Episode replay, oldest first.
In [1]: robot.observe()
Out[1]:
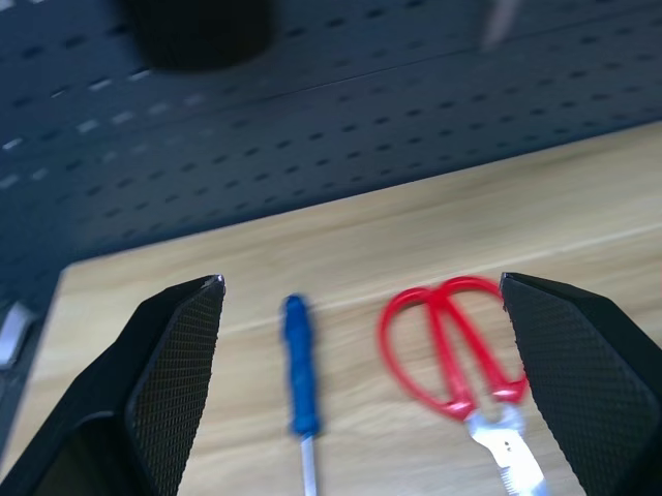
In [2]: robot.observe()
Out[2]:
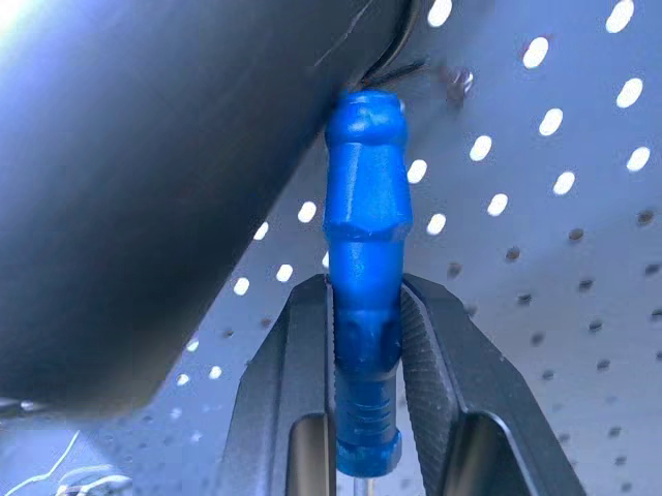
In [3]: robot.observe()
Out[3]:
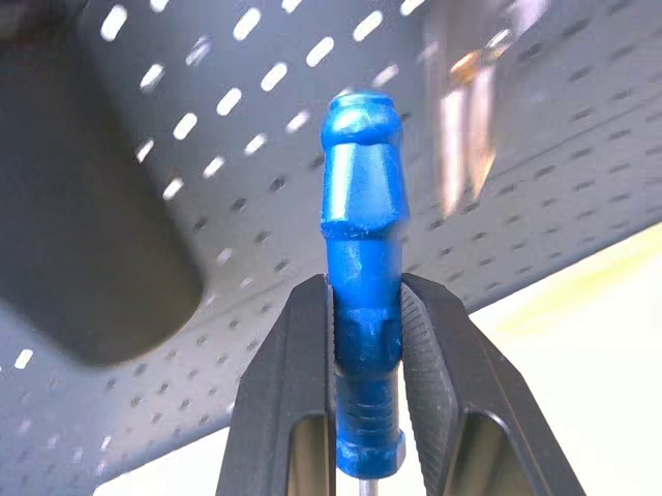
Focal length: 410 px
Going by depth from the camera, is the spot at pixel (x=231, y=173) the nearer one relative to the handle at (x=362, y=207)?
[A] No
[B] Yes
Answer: A
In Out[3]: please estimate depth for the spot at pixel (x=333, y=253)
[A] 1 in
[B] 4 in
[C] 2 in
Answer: B
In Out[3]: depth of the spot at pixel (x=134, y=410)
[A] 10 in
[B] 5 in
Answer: A
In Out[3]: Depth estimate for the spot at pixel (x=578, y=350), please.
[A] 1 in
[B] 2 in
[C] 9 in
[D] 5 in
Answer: C
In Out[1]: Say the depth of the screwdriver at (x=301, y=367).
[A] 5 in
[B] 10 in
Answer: B
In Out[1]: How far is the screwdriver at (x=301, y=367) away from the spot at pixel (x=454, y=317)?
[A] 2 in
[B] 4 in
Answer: B
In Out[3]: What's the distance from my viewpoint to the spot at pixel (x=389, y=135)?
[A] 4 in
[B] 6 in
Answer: A
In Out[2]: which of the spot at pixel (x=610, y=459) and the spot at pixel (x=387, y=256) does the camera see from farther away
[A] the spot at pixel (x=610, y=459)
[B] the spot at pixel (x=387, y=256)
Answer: A
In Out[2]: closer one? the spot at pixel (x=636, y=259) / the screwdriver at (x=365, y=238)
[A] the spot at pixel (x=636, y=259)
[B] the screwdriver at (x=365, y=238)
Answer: B
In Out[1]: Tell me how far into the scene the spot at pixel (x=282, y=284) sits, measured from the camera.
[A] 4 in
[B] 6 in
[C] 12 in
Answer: C
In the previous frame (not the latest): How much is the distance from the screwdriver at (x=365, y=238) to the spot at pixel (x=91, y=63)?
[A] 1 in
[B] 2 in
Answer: B
